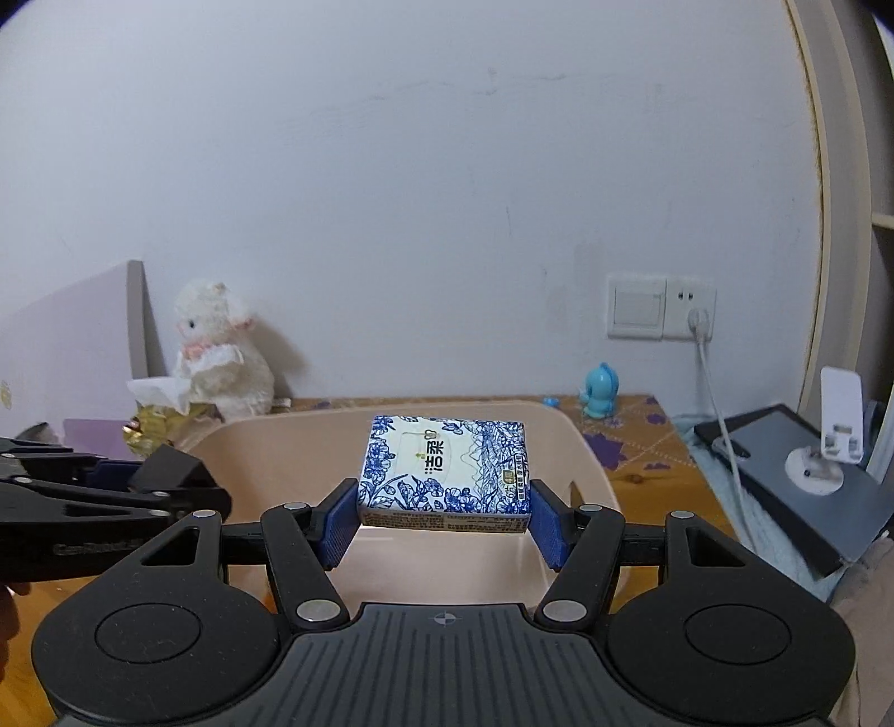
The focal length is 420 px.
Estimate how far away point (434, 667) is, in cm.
4.6
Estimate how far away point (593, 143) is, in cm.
45.3
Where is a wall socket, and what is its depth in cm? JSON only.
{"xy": [687, 293], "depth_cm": 51.3}
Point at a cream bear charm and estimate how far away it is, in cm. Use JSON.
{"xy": [228, 372], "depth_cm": 52.2}
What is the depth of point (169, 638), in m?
0.042
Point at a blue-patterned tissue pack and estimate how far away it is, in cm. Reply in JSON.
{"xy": [429, 473], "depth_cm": 13.5}
